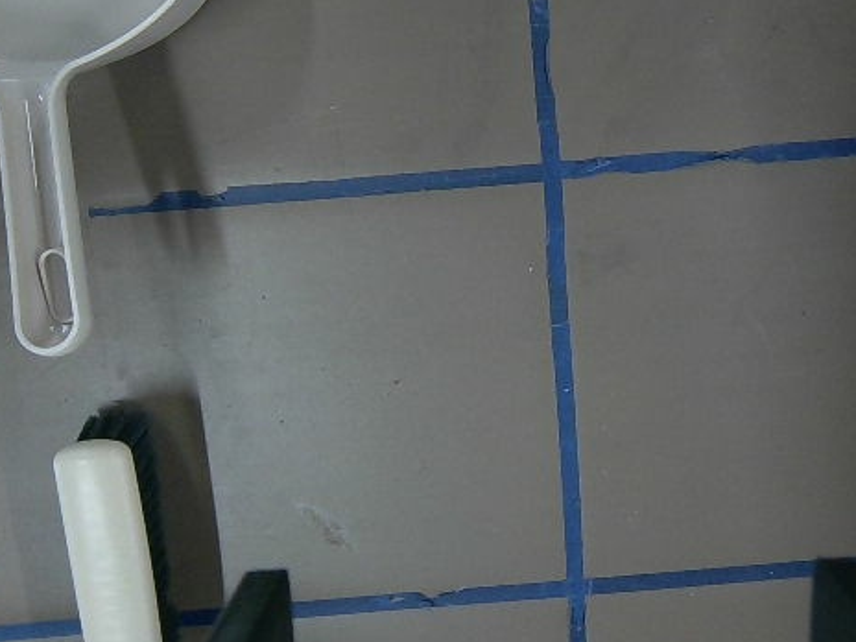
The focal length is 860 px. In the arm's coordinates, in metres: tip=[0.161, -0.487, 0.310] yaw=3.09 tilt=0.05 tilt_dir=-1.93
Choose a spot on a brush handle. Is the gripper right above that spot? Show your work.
Brush handle: at (95, 469)
Going straight down, the gripper lands at: (497, 343)
Gap right in the image ≈ -0.201 m
Gap up in the image ≈ -0.050 m
Image right, in the arm's axes = (cos(yaw), sin(yaw)) = (cos(3.09), sin(3.09)) = (-0.999, 0.052)
Image up, in the arm's axes = (-sin(yaw), cos(yaw)) = (-0.052, -0.999)
Move = gap right · image right + gap up · image up = -0.201 · (-0.999, 0.052) + (-0.050) · (-0.052, -0.999) = (0.203, 0.039) m
New position = tip + move = (0.161, -0.487) + (0.203, 0.039) = (0.364, -0.448) m
Distance to move = √(0.203² + 0.039²) = 0.207 m
Lined up (within 0.02 m)? 0.207 ≥ 0.02, so no
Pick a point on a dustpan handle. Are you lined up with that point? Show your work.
Dustpan handle: at (45, 248)
Going straight down, the gripper lands at: (497, 343)
Gap right in the image ≈ -0.207 m
Gap up in the image ≈ 0.059 m
Image right, in the arm's axes = (cos(yaw), sin(yaw)) = (cos(3.09), sin(3.09)) = (-0.999, 0.052)
Image up, in the arm's axes = (-sin(yaw), cos(yaw)) = (-0.052, -0.999)
Move = gap right · image right + gap up · image up = -0.207 · (-0.999, 0.052) + 0.059 · (-0.052, -0.999) = (0.204, -0.070) m
New position = tip + move = (0.161, -0.487) + (0.204, -0.070) = (0.365, -0.557) m
Distance to move = √(0.204² + (-0.070)²) = 0.216 m
Lined up (within 0.02 m)? 0.216 ≥ 0.02, so no
